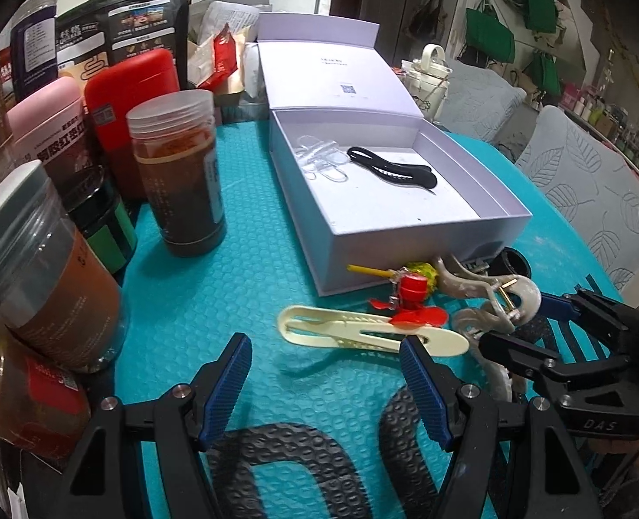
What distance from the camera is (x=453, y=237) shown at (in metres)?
0.18

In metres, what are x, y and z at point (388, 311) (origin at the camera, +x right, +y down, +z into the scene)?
(0.048, 0.036, 0.177)

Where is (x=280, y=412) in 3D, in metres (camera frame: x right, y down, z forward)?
(-0.022, 0.086, 0.131)

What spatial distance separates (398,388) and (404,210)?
0.18m

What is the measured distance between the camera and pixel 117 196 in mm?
166

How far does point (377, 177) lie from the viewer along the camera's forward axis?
0.29 meters

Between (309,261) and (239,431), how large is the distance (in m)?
0.13

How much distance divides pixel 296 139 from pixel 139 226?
21.0cm

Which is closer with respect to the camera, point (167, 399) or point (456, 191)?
point (167, 399)

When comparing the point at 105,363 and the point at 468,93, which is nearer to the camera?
the point at 105,363

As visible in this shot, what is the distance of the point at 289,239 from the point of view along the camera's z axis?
218 millimetres

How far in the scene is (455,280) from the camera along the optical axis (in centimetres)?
17.2

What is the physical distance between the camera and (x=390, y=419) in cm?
13.3

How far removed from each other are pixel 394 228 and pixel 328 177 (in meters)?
0.15

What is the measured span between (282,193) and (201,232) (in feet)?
0.33

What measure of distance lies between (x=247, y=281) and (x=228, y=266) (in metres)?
0.02

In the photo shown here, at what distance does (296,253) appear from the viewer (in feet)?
0.69

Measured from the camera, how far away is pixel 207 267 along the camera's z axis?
0.19 meters

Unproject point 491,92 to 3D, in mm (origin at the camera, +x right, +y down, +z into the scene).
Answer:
(534, -531, 581)

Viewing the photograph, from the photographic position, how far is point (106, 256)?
0.16m

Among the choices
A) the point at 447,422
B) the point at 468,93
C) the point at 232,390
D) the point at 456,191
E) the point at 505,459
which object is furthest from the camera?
the point at 468,93

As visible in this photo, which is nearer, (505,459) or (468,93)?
(505,459)

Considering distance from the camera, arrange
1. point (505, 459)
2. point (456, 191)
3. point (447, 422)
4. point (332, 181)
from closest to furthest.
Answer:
1. point (447, 422)
2. point (505, 459)
3. point (332, 181)
4. point (456, 191)
